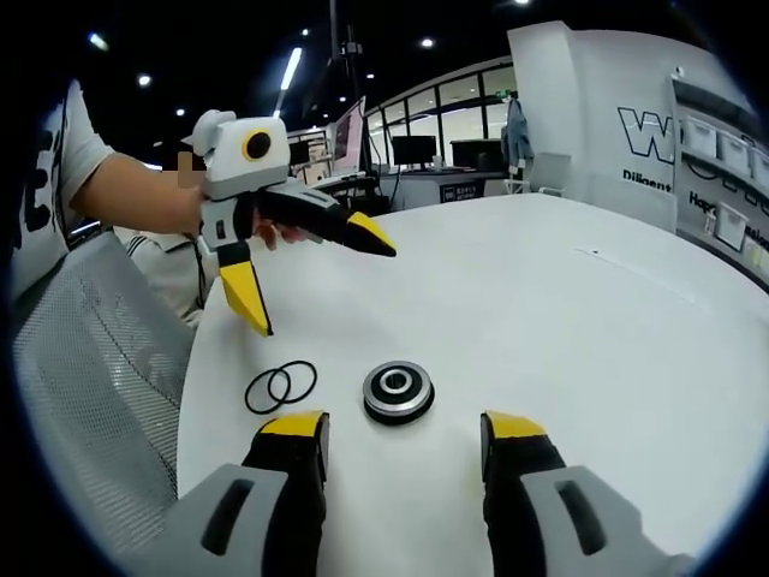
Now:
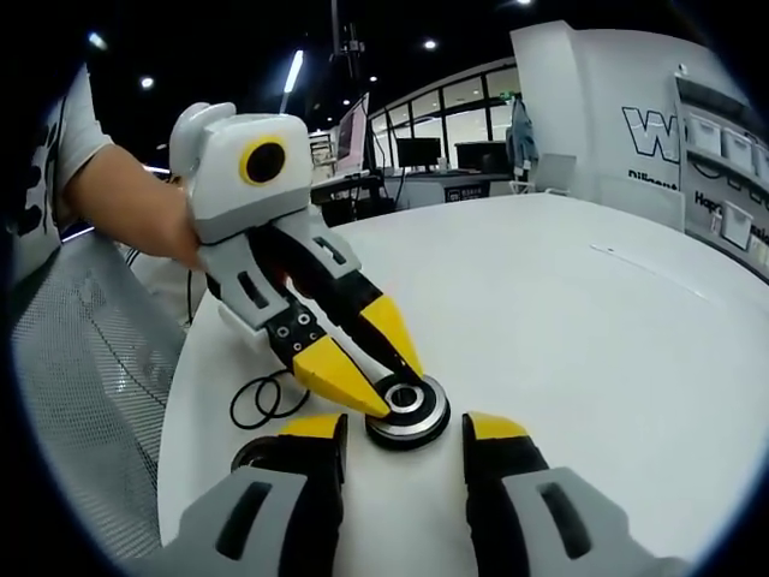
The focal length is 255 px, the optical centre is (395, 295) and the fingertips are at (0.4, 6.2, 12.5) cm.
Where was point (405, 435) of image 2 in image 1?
[396, 412]
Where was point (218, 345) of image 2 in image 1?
[231, 336]
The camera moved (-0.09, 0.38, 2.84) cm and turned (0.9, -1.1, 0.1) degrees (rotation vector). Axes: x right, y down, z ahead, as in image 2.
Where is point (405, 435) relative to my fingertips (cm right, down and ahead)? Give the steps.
In image 1: (396, 412)
Lens distortion: too large to triangulate
Depth ≈ 10.5 cm
Right of the camera ≈ 0.5 cm
Down from the camera ≈ 6.5 cm
From the fingertips = (right, down, depth) − fingertips = (0.5, 6.5, 10.5) − (0.4, 6.2, 12.5) = (0.1, 0.3, -2.0) cm
Between the fingers? yes
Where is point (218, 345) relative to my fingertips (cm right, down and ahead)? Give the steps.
In image 1: (231, 336)
Lens distortion: too large to triangulate
Depth ≈ 20.7 cm
Right of the camera ≈ -17.8 cm
Down from the camera ≈ 5.1 cm
From the fingertips = (right, down, depth) − fingertips = (-17.8, 5.1, 20.7) − (0.4, 6.2, 12.5) = (-18.2, -1.1, 8.2) cm
Between the fingers? no
